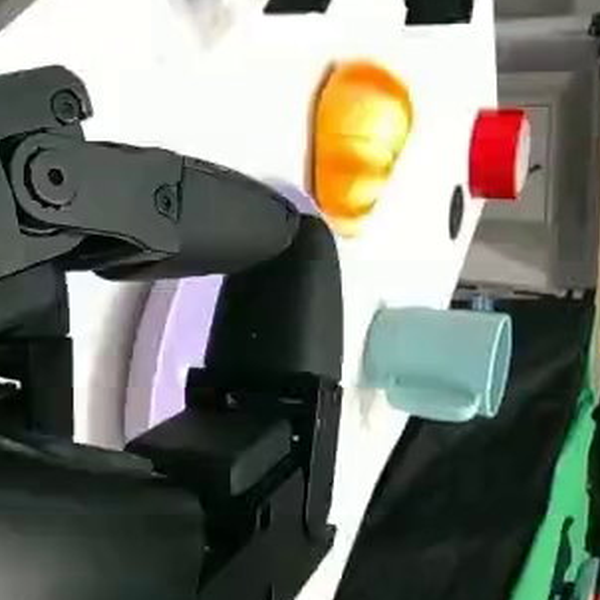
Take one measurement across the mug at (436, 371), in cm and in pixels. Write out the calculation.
True size: about 8.3 cm
Endpoints: (434, 421), (440, 310)
Size in the image = sqrt((440 - 434)^2 + (421 - 310)^2) = 111 px
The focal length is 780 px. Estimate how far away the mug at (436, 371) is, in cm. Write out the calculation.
Depth = focal length * true size / size in the image = 780 * 8.3 / 111 = 58.3 cm
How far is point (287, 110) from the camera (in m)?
0.424
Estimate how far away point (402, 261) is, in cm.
64.7
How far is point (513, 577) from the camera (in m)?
0.965
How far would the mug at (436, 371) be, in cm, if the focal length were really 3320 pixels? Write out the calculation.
Depth = focal length * true size / size in the image = 3320 * 8.3 / 111 = 248.3 cm
